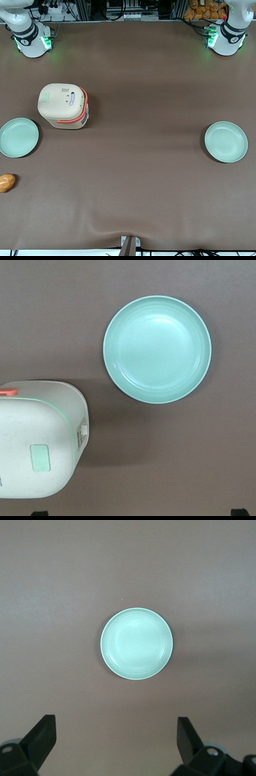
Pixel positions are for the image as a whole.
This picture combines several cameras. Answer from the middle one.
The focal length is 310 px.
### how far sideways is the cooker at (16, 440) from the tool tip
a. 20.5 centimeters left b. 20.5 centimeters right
a

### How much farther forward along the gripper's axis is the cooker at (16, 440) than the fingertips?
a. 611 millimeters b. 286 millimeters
b

